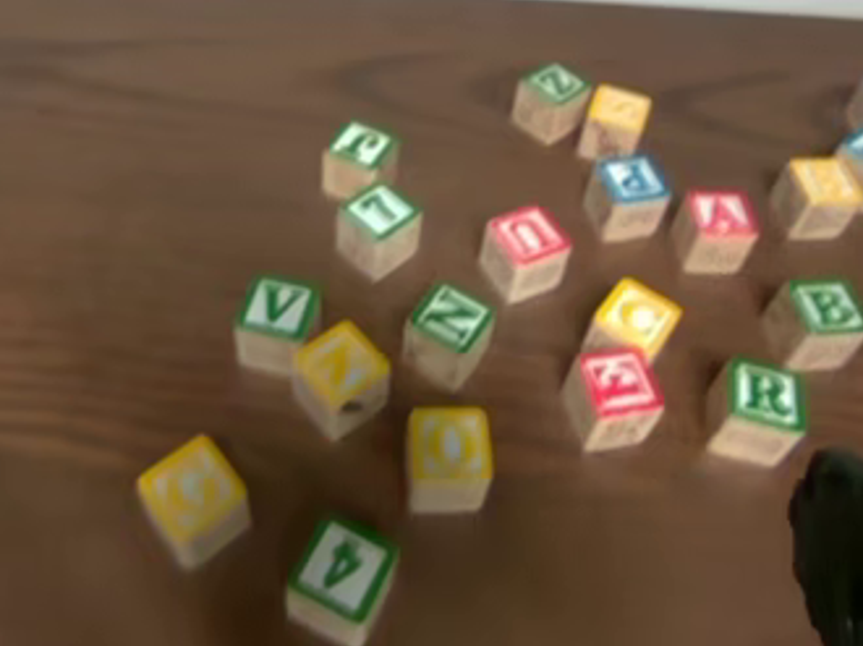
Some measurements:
[INFO] width of the red-edged block at 524,244: 4 cm
[INFO] width of the wooden block at 194,495: 3 cm
[INFO] width of the cube at 338,375: 4 cm
